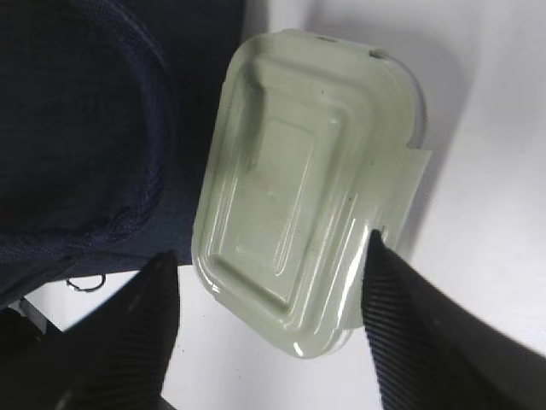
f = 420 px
* **the spot at pixel (341, 184) camera distance:** 17.5cm
* **camera depth of the spot at pixel (220, 288):** 22.9cm
* **the box at (307, 205) to the spot at pixel (525, 257) straight line:** 9.9cm
* **the box at (307, 205)-to-spot at pixel (180, 186) depth gap:** 6.8cm
* **the spot at pixel (47, 196) depth value:** 19.9cm
* **the spot at pixel (261, 189) ↔ the spot at pixel (341, 184) distance:** 4.6cm
